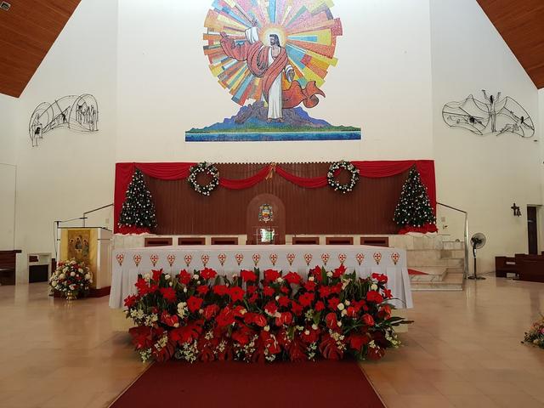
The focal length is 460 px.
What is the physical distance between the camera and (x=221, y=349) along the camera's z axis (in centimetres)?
430

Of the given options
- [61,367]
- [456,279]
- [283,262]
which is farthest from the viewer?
[456,279]

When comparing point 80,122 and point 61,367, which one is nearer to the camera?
point 61,367

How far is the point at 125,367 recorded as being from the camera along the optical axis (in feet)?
13.6

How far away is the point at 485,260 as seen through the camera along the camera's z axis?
1327 cm

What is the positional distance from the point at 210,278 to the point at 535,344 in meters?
3.55

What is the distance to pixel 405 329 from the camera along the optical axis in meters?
5.27

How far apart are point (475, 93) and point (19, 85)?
43.9 feet

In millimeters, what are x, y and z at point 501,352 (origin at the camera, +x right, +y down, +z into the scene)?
(2342, 1516, 4688)

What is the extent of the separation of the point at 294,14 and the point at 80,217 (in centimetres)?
867

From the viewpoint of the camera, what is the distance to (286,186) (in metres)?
13.3

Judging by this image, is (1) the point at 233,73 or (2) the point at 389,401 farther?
(1) the point at 233,73

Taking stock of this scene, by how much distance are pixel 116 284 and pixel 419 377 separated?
3.20 meters

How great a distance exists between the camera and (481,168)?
13.4 metres

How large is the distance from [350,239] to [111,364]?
931cm

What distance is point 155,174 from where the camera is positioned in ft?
43.4

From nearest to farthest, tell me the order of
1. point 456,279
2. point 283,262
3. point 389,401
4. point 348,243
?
1. point 389,401
2. point 283,262
3. point 456,279
4. point 348,243

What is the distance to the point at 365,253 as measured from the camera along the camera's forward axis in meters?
4.92

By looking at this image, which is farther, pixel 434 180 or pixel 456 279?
pixel 434 180

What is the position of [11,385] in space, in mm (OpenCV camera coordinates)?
(-2089, 1455, 3676)

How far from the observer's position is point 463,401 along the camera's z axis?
10.8ft

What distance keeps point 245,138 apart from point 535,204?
875 cm

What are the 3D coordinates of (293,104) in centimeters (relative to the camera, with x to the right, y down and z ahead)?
(63, -289, 1339)
